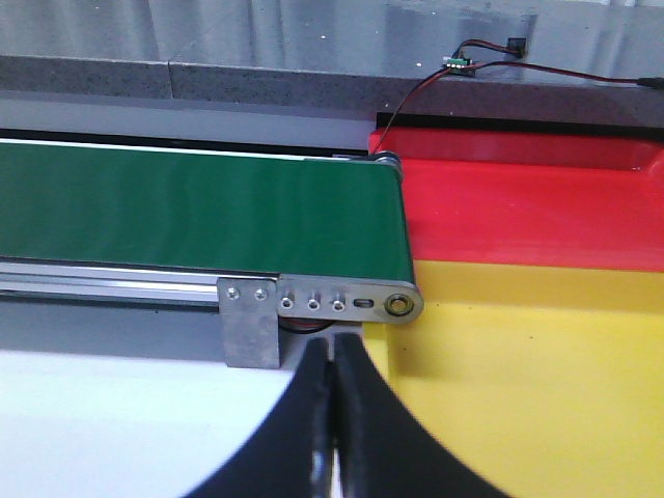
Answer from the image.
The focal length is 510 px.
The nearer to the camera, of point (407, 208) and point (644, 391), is point (644, 391).
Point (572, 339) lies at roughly 13.4 in from the camera.
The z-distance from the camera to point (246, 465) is 2.7 in.
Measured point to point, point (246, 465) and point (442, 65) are 20.2 in apart.
